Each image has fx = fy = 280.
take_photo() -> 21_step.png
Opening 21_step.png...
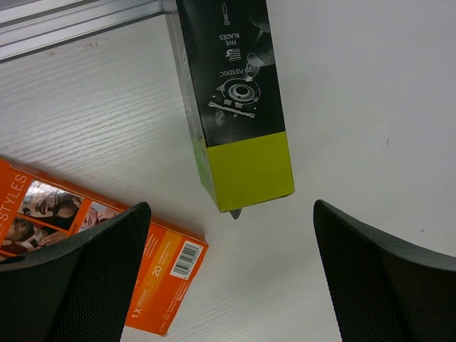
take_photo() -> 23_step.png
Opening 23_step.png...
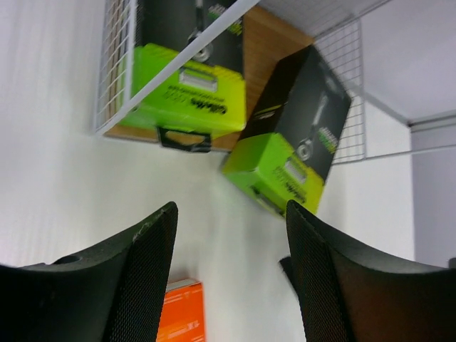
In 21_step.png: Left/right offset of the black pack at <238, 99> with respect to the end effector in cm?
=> right 0.6
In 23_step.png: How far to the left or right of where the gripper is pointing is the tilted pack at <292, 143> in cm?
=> right 6.3
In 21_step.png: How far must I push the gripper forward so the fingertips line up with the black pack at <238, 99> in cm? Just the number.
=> 6.7
